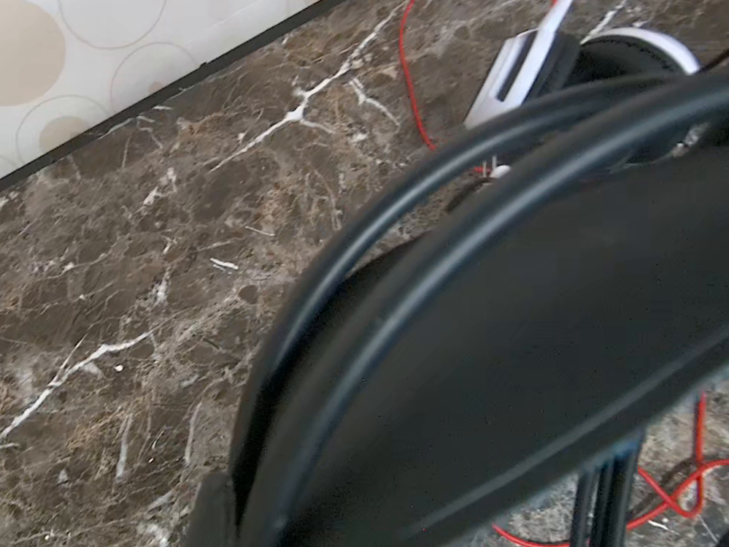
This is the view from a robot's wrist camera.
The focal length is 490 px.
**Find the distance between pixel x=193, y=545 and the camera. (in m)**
0.071 meters

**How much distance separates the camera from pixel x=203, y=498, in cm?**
7.9 centimeters

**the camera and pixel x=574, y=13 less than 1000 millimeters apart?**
Yes

